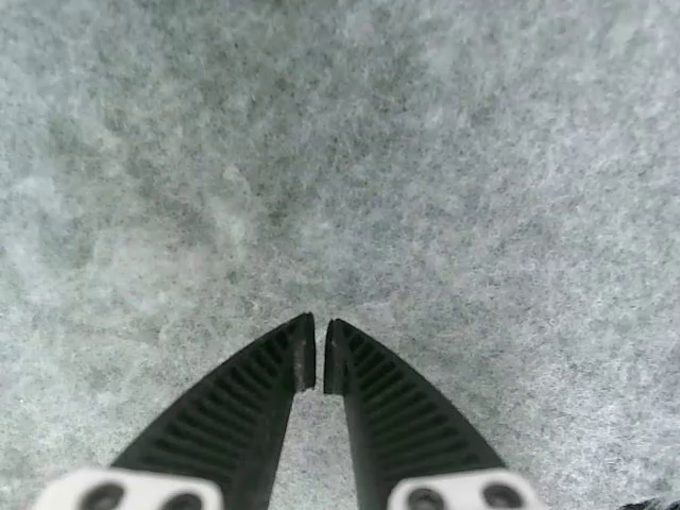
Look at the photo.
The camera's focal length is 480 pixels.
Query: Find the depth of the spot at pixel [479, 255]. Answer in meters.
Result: Approximately 0.151 meters
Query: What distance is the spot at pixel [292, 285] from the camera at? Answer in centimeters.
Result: Approximately 16.0 centimeters
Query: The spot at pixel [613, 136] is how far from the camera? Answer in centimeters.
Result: Approximately 13.4 centimeters
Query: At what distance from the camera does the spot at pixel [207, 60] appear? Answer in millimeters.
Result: Approximately 135 millimeters
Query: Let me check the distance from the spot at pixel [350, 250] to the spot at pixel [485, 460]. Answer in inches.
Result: Approximately 3.2 inches
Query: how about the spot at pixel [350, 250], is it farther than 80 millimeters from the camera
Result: Yes
